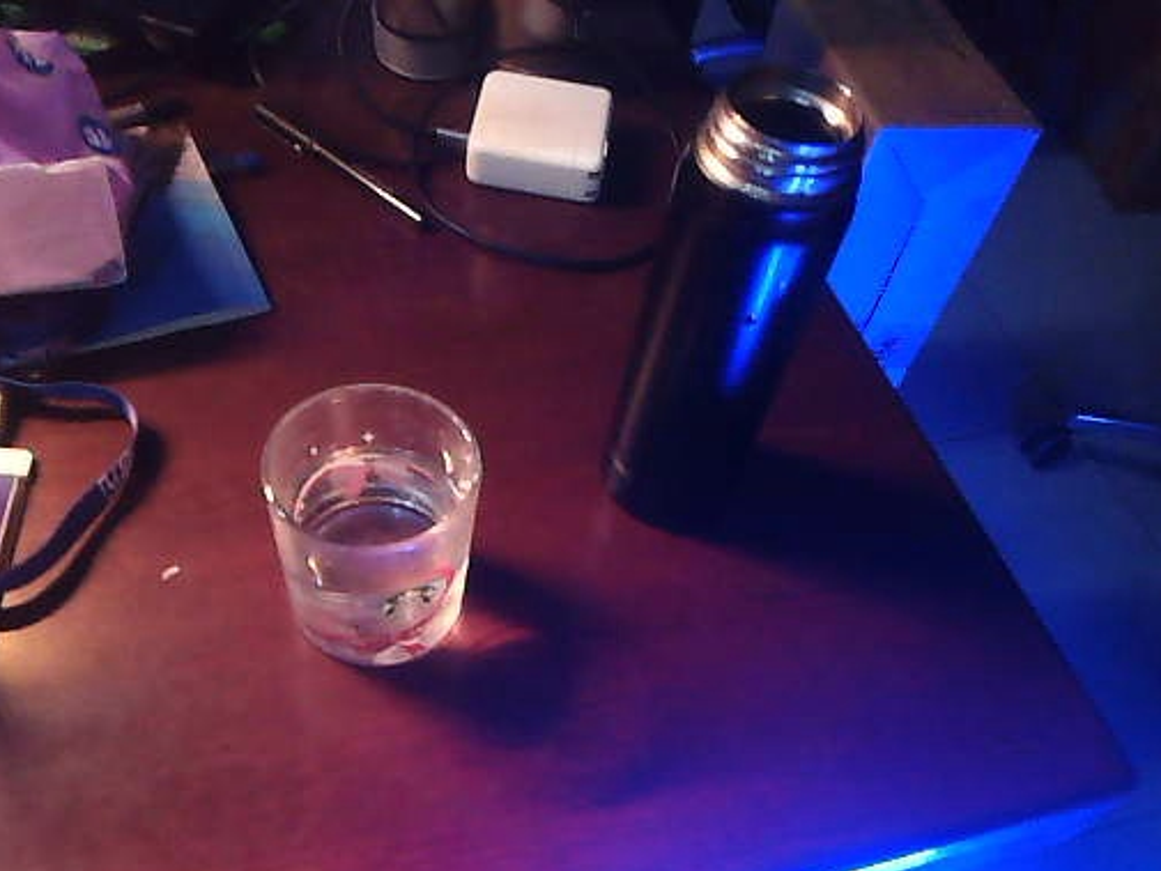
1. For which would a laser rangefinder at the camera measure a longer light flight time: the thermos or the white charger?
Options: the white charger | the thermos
the white charger
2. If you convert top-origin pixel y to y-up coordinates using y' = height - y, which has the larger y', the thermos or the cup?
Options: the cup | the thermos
the thermos
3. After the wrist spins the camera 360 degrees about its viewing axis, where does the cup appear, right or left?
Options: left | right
left
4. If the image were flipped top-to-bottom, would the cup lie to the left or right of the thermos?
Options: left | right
left
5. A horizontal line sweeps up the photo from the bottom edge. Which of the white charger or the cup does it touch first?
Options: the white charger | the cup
the cup
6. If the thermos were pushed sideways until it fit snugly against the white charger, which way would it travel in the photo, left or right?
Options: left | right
left
